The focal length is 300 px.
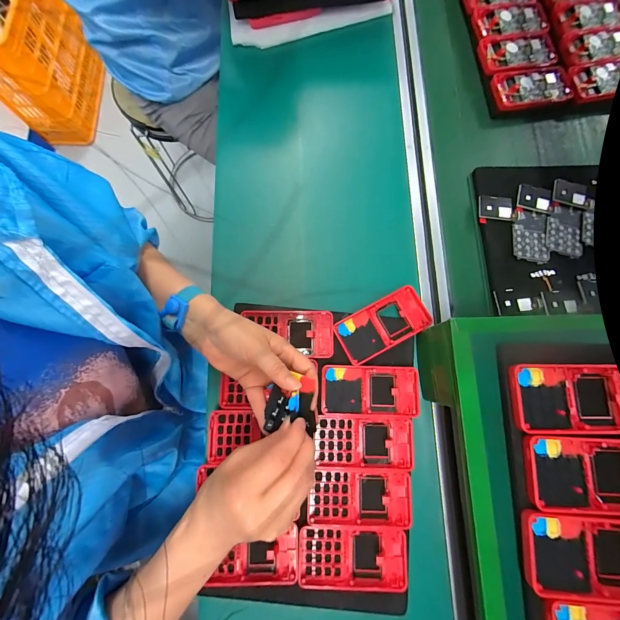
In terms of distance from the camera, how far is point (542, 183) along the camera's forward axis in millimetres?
461

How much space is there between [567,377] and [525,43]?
59.5 centimetres

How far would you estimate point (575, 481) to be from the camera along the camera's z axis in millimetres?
267

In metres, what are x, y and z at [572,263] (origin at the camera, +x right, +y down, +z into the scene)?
(0.392, -0.070, 0.441)

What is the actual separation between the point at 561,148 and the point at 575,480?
53.9 centimetres

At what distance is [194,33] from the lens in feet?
2.085

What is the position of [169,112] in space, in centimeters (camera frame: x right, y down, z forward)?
(-34.3, -48.3, 72.3)

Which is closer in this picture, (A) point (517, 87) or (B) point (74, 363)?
(B) point (74, 363)

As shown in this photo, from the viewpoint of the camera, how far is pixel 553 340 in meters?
0.313

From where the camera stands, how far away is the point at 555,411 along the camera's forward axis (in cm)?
27.9

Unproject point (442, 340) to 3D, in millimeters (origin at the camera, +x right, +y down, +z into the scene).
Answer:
(160, 37, 357)

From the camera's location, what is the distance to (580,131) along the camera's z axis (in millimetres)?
515

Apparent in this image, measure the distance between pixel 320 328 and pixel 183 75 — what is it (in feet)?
2.256

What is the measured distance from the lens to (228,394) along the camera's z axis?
379 mm

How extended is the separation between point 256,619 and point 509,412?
16.52 inches

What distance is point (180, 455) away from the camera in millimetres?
399

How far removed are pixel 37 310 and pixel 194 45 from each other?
0.729 meters

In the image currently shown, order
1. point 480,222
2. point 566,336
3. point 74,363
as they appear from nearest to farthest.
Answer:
point 74,363, point 566,336, point 480,222

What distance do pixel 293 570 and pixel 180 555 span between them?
5.88 inches

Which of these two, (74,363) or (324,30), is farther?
(324,30)

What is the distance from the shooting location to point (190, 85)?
0.690 m

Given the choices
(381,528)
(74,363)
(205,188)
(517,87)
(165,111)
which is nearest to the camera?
(74,363)

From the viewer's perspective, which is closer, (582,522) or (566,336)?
(582,522)
